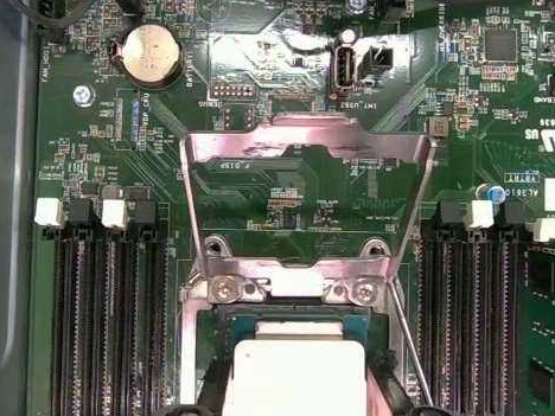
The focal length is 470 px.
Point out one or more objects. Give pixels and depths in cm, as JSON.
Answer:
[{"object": "metal load plate", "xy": [308, 149], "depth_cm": 16.4}, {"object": "cpu", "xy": [292, 390], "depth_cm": 14.8}]

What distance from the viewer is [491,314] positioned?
163mm

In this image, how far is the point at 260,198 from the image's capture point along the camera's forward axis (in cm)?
16.4

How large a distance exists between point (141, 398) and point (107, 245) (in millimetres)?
53

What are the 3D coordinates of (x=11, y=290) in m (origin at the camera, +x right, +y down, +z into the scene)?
(-0.087, 0.027, 0.153)

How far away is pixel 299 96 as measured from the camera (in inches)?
6.45

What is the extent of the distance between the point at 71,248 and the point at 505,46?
0.167 metres

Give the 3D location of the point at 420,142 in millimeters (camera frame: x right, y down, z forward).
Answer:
(50, -23, 165)

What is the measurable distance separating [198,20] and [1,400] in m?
0.141

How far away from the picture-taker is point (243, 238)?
0.164m

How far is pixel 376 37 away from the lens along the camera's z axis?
164 mm

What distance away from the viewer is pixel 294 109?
0.164m

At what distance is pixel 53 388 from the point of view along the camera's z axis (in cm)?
16.0

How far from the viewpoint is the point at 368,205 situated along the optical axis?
6.50 inches

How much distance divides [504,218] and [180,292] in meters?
0.109

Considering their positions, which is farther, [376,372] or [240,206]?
[240,206]
